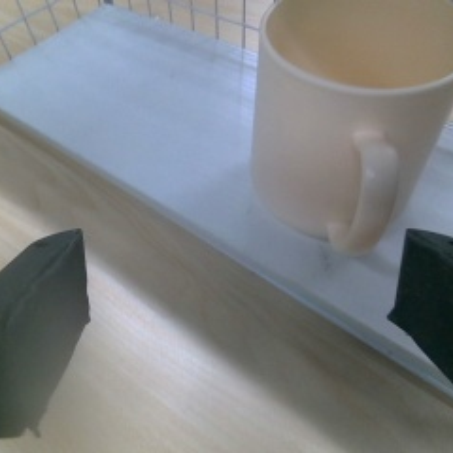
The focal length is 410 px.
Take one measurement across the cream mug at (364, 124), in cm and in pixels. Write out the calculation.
True size ≈ 7.2 cm
Edges: (256, 116), (440, 130)
Size in pixels = √((440 − 256)² + (130 − 116)²) = 185 px
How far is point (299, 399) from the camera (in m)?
0.18
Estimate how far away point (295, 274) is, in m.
0.20
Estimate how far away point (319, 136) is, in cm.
15.4
